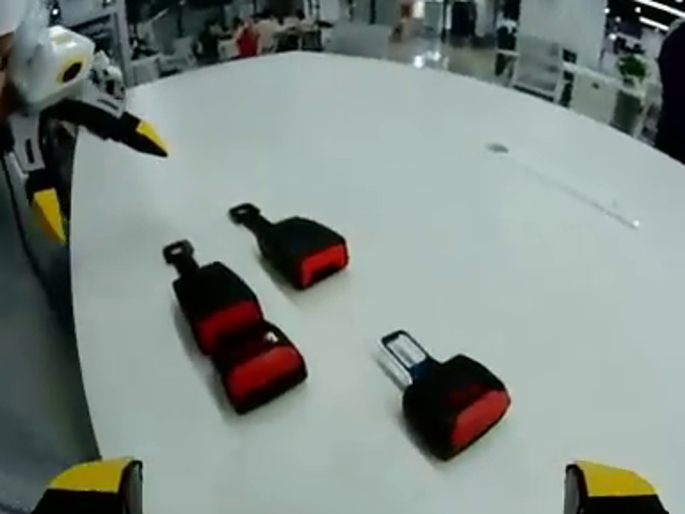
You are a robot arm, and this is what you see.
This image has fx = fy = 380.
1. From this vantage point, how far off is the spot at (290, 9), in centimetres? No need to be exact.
475 centimetres
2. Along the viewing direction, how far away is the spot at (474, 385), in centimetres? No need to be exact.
20 centimetres
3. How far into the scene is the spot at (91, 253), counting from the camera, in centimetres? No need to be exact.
36 centimetres
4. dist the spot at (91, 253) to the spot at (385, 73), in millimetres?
1078 millimetres
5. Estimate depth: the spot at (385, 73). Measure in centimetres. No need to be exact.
115 centimetres
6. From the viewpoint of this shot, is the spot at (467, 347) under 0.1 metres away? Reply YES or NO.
NO
